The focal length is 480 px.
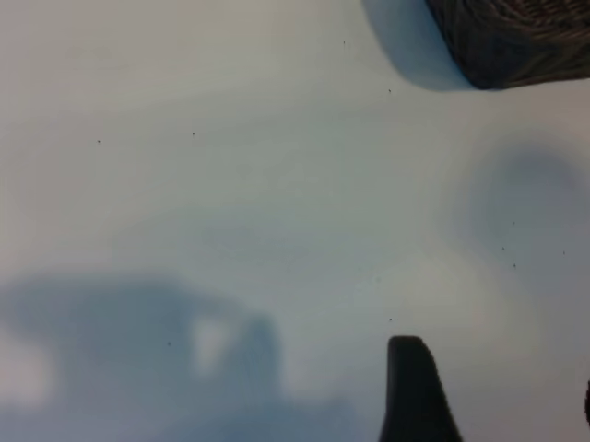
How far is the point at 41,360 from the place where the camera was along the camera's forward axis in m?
0.243

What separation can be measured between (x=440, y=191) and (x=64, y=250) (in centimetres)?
22.6

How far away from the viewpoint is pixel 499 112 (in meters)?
0.332

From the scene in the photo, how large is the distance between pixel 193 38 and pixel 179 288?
17.9 cm

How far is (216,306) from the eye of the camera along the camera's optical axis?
0.858 ft

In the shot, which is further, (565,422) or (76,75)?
(76,75)

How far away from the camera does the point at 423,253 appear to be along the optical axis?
0.285 m

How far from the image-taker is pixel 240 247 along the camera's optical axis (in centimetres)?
27.6

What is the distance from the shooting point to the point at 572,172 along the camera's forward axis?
0.318 metres

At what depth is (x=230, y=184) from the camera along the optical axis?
0.957 ft

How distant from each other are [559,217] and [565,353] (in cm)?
8.4

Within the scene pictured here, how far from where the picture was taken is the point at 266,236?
28.1 centimetres

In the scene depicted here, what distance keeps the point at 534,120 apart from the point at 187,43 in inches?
9.69

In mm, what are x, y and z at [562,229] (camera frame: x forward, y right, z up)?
(300, 164, -13)

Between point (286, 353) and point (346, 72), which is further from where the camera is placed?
point (346, 72)

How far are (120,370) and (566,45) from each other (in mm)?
311

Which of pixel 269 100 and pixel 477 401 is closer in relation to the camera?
pixel 477 401

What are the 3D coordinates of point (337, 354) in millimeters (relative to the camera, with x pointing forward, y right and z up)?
(257, 20, -79)

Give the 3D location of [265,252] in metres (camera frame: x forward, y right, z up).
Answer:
(0.276, -0.021, -0.026)

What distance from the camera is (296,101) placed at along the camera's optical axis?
321 mm

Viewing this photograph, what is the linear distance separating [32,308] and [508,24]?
0.312 meters
